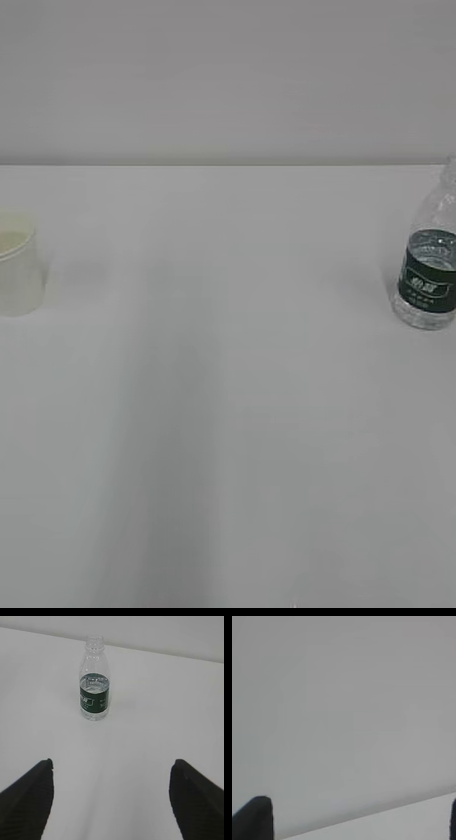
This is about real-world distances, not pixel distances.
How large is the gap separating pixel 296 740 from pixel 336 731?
0.063m

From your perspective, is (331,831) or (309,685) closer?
(309,685)

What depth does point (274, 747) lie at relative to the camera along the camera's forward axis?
56.9 centimetres

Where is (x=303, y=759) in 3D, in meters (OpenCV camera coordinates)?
(-0.063, 0.050, 0.585)

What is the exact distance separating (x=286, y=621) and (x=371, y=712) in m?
0.180

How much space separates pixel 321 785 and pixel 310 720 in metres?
0.125

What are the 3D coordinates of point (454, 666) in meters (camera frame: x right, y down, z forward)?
(0.161, -0.089, 0.530)

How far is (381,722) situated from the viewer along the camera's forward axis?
1.848ft

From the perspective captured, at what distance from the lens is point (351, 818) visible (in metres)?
0.657

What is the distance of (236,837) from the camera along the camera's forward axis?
0.089 m

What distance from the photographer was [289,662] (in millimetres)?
509

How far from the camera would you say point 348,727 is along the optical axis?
56.3 cm

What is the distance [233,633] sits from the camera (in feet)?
1.592

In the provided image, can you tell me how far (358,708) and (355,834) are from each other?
220 mm

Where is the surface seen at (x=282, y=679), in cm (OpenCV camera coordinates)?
(-8.6, -6.8, 52.0)

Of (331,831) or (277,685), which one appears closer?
(277,685)

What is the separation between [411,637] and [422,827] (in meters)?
0.303

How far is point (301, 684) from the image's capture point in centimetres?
52.5

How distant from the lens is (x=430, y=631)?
19.83 inches

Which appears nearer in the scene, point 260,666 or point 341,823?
point 260,666

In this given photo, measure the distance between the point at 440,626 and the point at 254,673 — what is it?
26.4 cm
